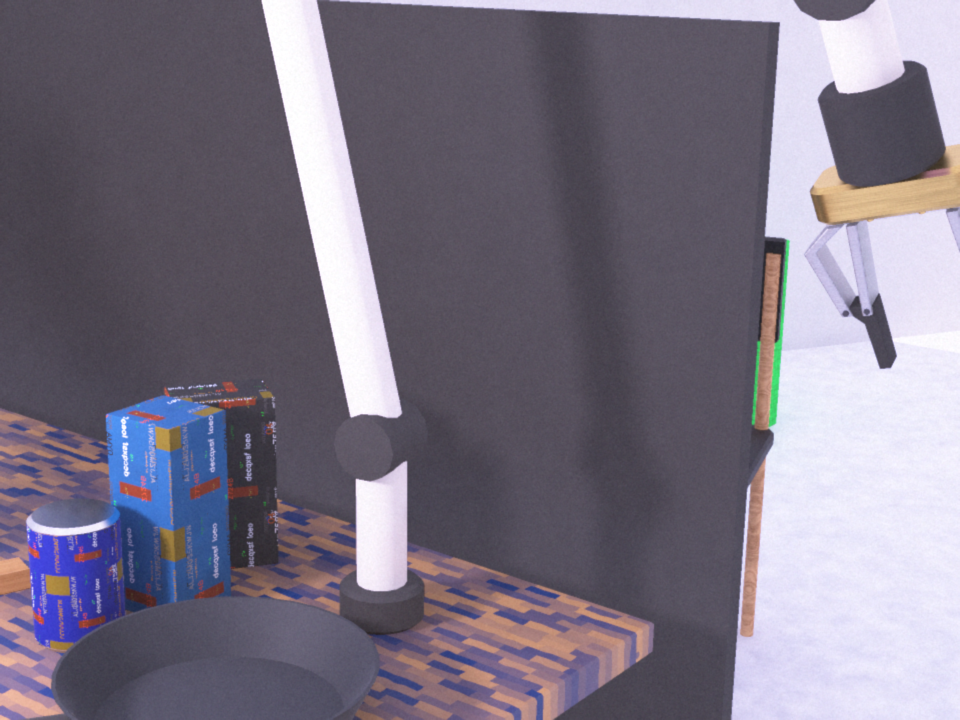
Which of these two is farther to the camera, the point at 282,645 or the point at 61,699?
the point at 282,645

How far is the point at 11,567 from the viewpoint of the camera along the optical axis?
131.7cm

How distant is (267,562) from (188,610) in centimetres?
18.8

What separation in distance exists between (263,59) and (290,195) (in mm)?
149

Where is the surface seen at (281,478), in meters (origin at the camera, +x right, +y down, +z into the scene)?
(-0.232, 0.138, 1.718)

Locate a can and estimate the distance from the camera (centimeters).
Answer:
[74, 570], 118.0 centimeters

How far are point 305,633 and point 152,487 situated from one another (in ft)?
0.591

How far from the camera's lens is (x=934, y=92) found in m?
5.291

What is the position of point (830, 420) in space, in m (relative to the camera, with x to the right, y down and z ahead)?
(1.081, 0.187, 4.535)

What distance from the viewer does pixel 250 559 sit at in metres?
1.373

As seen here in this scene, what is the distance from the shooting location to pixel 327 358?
1.630 metres

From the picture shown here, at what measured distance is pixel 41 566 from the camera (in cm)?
118.4

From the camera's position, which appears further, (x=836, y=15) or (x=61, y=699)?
(x=61, y=699)

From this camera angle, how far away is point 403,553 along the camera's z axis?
1249 mm

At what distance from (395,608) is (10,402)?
0.991 meters

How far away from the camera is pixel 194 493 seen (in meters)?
1.241

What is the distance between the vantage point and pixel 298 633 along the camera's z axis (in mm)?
1189

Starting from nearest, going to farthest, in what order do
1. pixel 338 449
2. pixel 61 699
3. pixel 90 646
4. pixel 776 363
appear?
pixel 61 699 < pixel 90 646 < pixel 338 449 < pixel 776 363
